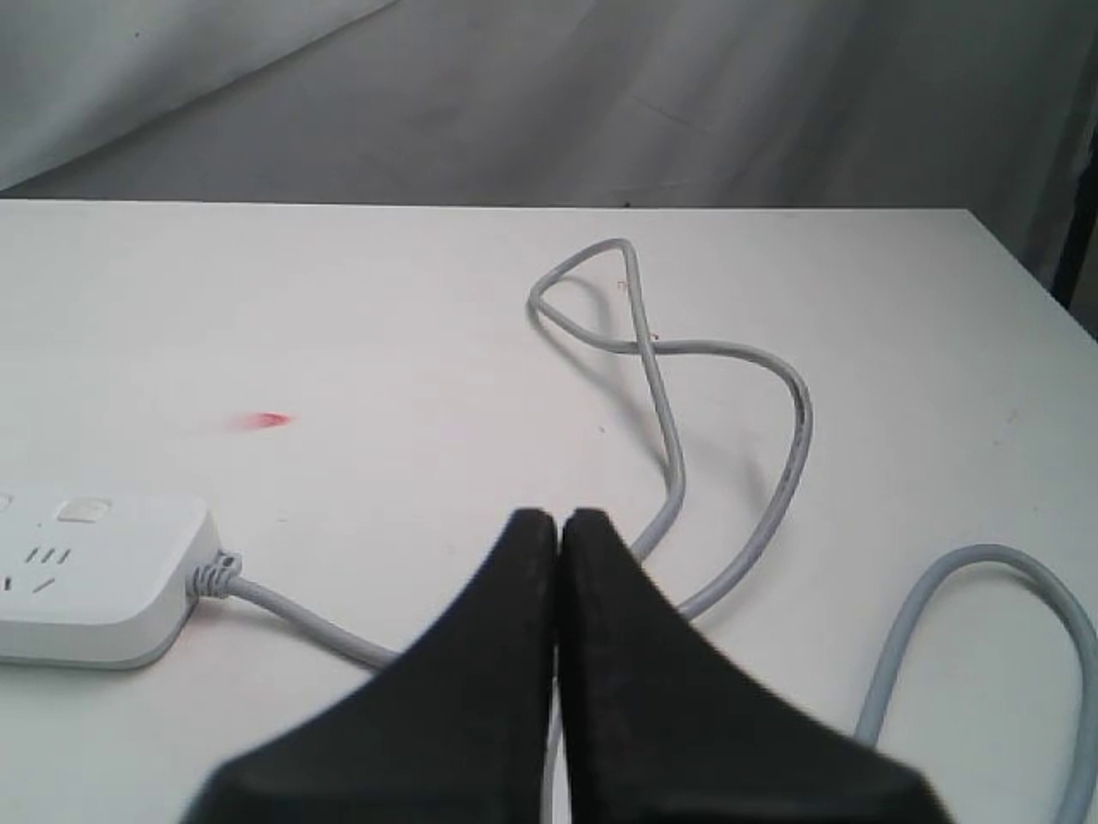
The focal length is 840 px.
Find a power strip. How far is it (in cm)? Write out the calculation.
Pixel: (95, 574)
Edges: (101, 666), (112, 496)
Apparent size = sqrt((112 - 101)**2 + (666 - 496)**2) = 170 px
True size ~ 6.8 cm
Distance = focal length * true size / apparent size = 840 * 6.8 / 170 = 33.6 cm
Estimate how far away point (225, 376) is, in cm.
47.2
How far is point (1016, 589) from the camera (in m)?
0.351
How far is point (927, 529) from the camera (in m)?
0.380
